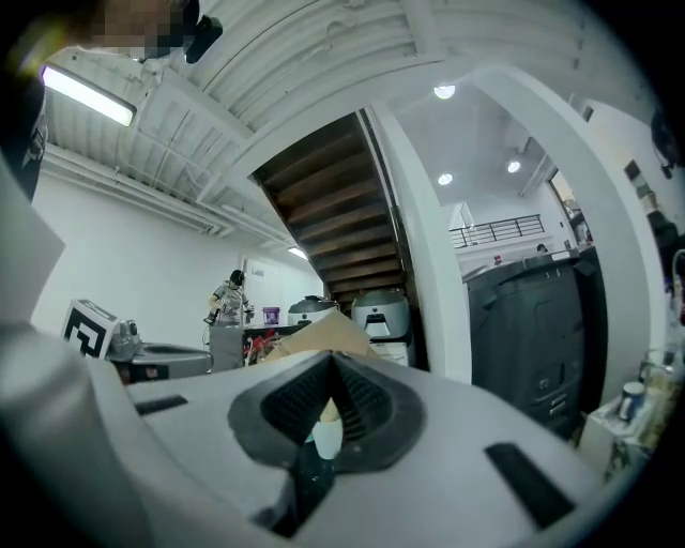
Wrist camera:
please estimate depth for the spot at pixel [365, 214]
1: 2.65 m 2: 1.71 m
2: 1.71 m
Could you check which is nearer to the camera, the spot at pixel [460, 232] or the spot at pixel [386, 265]?
1: the spot at pixel [460, 232] 2: the spot at pixel [386, 265]
2: the spot at pixel [386, 265]
How far is the spot at pixel [197, 304] from me, looking through this camera?
1: 1.93 m 2: 3.11 m
1: 1.93 m
At what distance from the camera does the spot at pixel [344, 206] appear?
1: 1.72 m 2: 1.07 m
1: 1.72 m
Quick sanity check: the spot at pixel [353, 260] more than 5 m out from the camera?
1: No 2: Yes
1: No
depth from camera for the spot at pixel [347, 204]
1: 1.71 m 2: 1.07 m
1: 1.71 m
